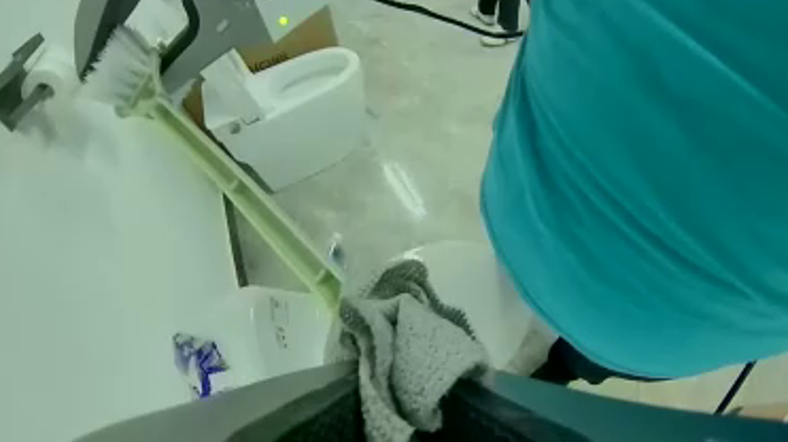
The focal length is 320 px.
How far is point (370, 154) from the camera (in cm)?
157.3
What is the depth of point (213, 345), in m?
0.490
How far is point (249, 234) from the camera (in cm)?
139.7
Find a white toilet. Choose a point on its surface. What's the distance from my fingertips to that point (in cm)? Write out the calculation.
Where the fingertips would meet: at (417, 348), depth ≈ 11.0 cm
White toilet: at (289, 122), depth ≈ 124.6 cm
Ahead = object depth - fingertip depth = 124.6 - 11.0 = 113.6 cm
Right of the fingertips ≈ -43.4 cm
Down from the fingertips ≈ -37.2 cm
Straight-line distance = sqrt(ahead^2 + right^2 + down^2) = sqrt(113.6^2 + (-43.4)^2 + (-37.2)^2) = 127.2 cm
